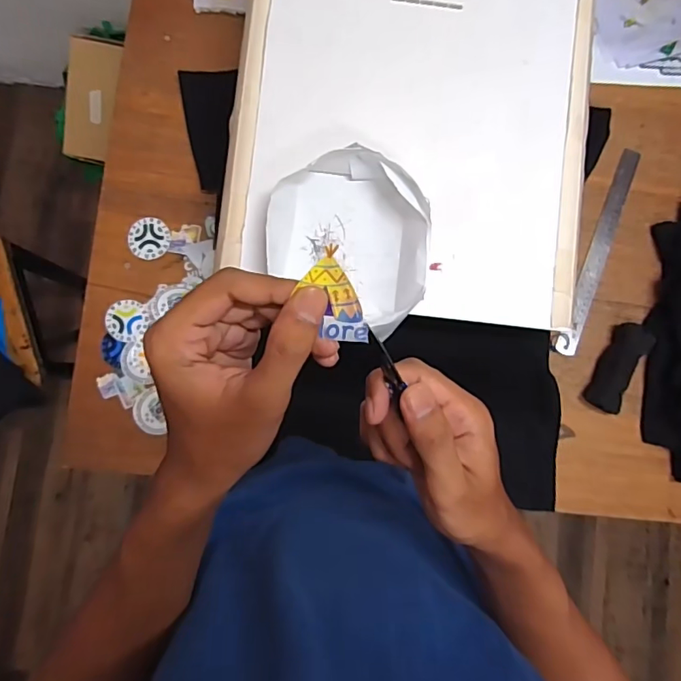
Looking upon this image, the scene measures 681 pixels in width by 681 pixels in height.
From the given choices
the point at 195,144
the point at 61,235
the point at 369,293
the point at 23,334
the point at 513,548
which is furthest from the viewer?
the point at 61,235

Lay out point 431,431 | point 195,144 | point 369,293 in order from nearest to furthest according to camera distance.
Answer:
point 431,431
point 369,293
point 195,144

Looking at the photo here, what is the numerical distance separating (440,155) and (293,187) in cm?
17.3

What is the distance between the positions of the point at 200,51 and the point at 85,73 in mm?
575

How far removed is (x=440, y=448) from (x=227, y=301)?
0.136m

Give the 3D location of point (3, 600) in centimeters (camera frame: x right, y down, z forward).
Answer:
(-94.2, 72.3, 142.3)

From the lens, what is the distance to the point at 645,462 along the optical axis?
0.728 m

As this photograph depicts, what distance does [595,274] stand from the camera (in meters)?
0.732

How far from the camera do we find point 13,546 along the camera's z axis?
4.720ft

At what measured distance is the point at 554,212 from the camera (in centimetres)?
55.9

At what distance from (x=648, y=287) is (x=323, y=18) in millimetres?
578

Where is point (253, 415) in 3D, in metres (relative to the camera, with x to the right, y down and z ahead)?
(-0.043, 0.036, 0.248)

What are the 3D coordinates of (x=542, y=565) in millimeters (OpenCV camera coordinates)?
(127, 141, 324)

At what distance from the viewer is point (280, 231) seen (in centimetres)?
53.7

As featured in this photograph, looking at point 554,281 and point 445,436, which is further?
point 554,281

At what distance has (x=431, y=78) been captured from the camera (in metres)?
0.563

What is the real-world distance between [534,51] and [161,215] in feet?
1.701

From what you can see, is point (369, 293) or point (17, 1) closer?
point (369, 293)

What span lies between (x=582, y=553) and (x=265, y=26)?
1.567 meters

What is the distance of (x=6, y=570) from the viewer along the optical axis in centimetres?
143.1

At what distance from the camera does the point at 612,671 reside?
0.359 metres

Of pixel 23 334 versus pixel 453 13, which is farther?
pixel 23 334

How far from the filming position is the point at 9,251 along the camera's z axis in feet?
3.083
